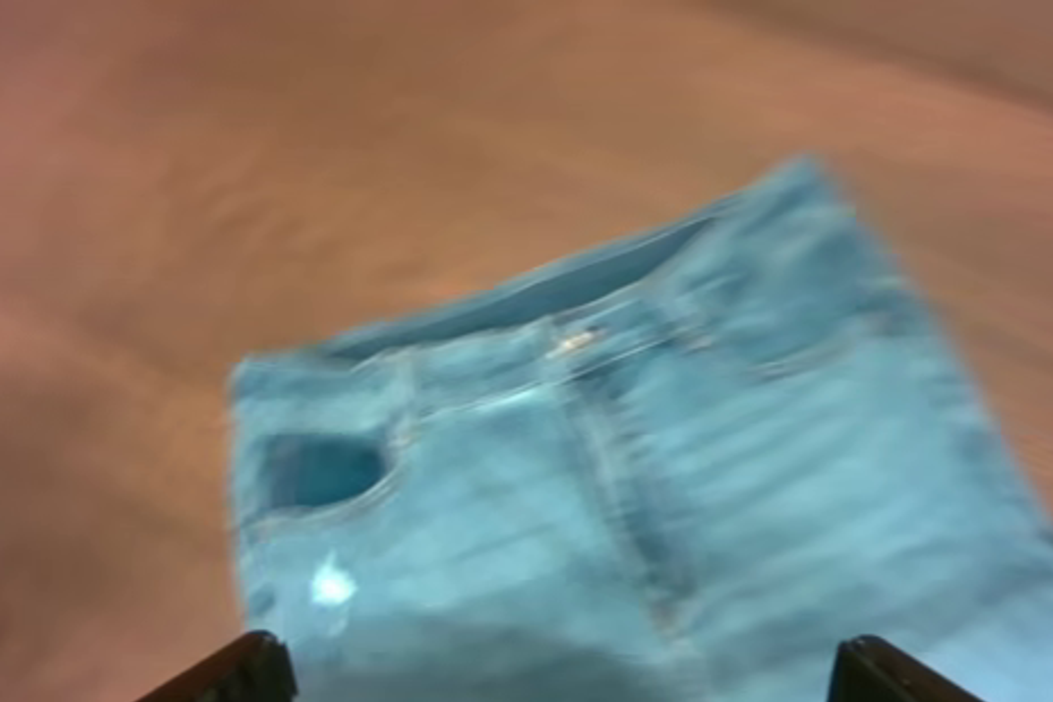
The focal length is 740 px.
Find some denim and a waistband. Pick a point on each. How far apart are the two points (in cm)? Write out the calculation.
Denim: pixel (619, 478), depth ~ 41.2 cm
Waistband: pixel (648, 290), depth ~ 44.0 cm
Offset in the image plane ~ 11.1 cm
Depth offset = 44.0 - 41.2 = 2.8 cm
Straight-line distance = sqrt(offset in the image plane**2 + depth offset**2) = sqrt(11.1**2 + 2.8**2) = 11.4 cm
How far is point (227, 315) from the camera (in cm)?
44.9
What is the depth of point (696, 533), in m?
0.402
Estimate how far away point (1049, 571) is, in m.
0.389
